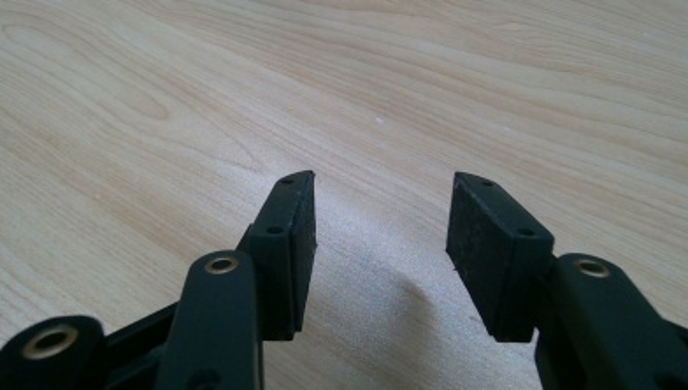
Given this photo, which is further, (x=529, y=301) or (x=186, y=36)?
(x=186, y=36)

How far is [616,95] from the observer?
0.179m

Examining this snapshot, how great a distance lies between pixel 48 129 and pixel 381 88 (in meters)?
0.135

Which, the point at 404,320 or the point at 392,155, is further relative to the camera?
the point at 392,155

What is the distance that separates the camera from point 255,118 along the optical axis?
156 mm

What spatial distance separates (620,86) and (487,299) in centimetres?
16.7

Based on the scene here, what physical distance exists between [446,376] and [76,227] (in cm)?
12.4

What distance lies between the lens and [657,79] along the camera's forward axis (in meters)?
0.189

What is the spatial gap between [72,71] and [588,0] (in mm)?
285

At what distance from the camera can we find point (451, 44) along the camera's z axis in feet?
0.635

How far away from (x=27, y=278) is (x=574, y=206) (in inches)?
7.28

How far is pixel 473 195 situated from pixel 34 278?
12.8cm

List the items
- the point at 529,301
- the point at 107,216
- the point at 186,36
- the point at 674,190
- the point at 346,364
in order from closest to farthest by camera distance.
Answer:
the point at 529,301 → the point at 346,364 → the point at 107,216 → the point at 674,190 → the point at 186,36

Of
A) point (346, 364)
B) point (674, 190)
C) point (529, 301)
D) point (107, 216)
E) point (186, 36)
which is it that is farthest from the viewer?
point (186, 36)

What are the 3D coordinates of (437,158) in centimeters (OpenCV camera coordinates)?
(3.7, -1.4, 15.0)

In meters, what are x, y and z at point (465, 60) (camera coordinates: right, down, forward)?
(0.061, -0.067, 0.187)

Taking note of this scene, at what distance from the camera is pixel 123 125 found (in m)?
0.151

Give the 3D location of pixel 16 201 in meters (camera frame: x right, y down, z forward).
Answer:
(-0.110, 0.002, 0.130)

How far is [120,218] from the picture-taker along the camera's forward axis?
5.05 inches

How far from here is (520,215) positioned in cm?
7.8

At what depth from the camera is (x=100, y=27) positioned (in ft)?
0.604

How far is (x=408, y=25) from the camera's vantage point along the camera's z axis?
0.200 m

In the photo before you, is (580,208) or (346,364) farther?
(580,208)
